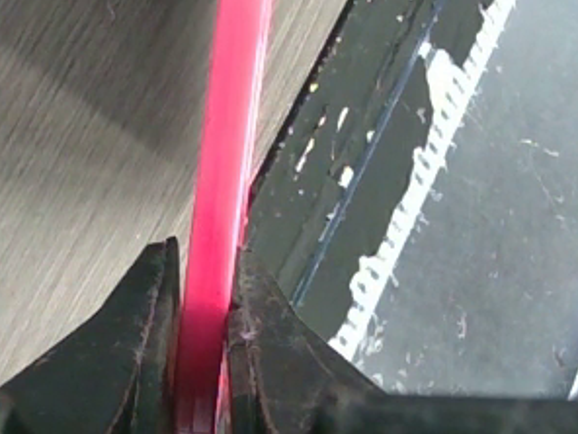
point (20, 131) range from camera (millimetres) = 329
camera-to-point (278, 260) distance (millimetres) = 451
point (133, 380) camera depth (millimetres) = 84
point (192, 315) vs point (373, 366) farther = point (373, 366)
farther one between point (131, 395) and point (51, 63) = point (51, 63)
